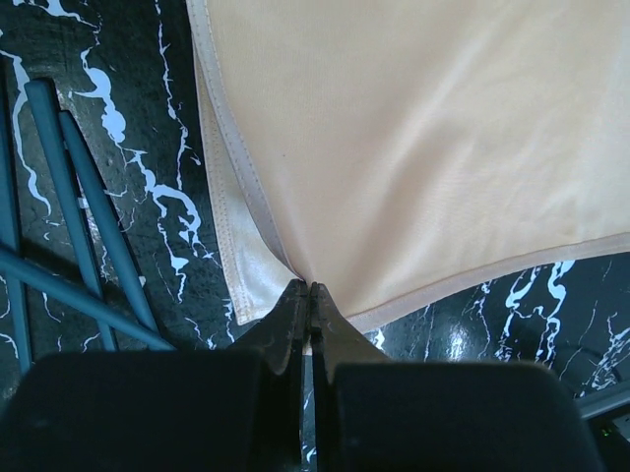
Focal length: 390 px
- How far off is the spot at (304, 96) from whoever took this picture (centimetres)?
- 17 cm
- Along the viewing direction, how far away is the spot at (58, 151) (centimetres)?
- 15 cm
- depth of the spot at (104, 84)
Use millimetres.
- 147 mm
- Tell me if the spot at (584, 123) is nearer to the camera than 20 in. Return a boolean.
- True
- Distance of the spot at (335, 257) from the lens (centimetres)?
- 21 cm
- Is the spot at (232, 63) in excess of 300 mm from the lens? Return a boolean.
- False
